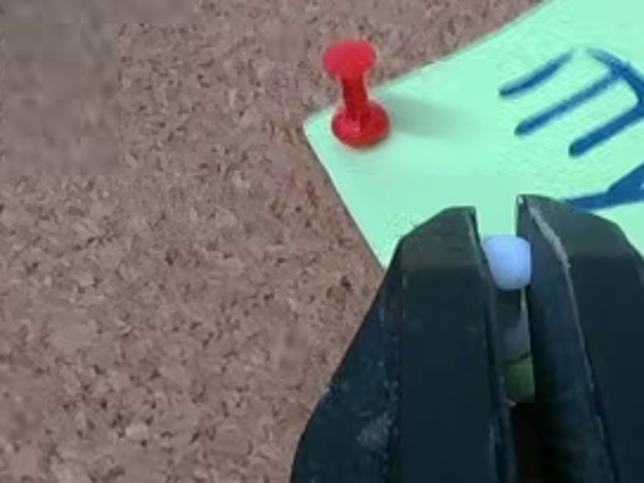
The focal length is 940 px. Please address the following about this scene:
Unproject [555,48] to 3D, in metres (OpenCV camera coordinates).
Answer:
(0.033, -0.027, 0.127)

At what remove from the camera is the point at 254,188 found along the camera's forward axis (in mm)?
127

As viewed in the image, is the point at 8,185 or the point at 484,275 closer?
the point at 484,275

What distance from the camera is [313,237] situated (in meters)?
0.120

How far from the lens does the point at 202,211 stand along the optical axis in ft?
0.415

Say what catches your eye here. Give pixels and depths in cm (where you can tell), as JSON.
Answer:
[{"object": "pale pushpin", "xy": [505, 263]}, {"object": "red pushpin", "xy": [356, 95], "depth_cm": 12.0}]

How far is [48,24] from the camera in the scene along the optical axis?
15.6 cm

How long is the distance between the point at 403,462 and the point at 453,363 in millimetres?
10

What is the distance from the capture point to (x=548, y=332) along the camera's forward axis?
0.083 metres

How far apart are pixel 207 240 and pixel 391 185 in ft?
0.082

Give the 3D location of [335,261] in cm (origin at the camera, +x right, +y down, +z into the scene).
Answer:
(0.2, 0.2, 11.7)

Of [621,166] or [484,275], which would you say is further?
[621,166]

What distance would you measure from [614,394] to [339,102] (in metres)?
0.073

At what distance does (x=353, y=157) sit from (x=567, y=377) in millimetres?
57

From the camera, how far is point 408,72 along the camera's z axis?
0.132 metres

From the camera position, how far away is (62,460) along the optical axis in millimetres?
111

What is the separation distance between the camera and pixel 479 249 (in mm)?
88

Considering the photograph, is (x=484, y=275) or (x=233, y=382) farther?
(x=233, y=382)
